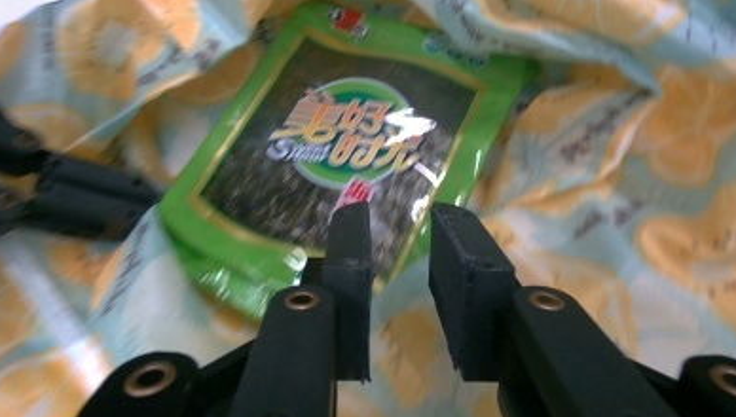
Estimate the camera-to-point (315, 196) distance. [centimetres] 15.5
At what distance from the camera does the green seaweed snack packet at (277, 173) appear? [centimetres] 16.0
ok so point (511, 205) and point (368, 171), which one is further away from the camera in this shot point (368, 171)
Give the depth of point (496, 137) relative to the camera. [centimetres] 15.6
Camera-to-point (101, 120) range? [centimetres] 16.7
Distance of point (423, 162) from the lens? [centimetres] 15.6
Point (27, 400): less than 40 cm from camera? yes
